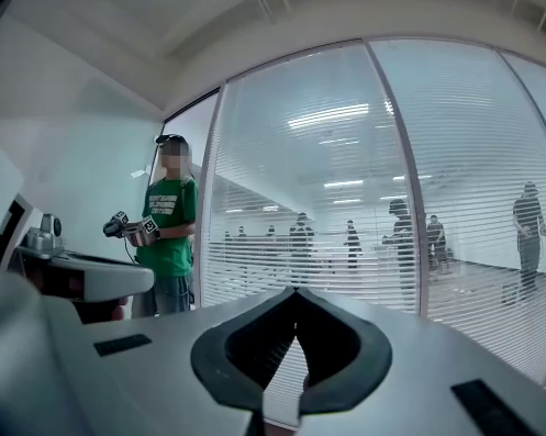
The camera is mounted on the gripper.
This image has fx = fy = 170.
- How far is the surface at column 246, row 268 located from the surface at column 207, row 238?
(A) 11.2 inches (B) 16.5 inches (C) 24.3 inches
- A
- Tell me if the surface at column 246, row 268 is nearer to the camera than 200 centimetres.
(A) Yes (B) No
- A
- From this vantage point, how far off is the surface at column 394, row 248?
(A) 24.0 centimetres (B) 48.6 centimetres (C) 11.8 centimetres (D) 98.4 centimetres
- B
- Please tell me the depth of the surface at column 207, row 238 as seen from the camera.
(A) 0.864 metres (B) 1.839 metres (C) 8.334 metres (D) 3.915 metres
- A
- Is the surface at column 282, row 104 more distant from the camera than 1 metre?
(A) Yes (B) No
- B
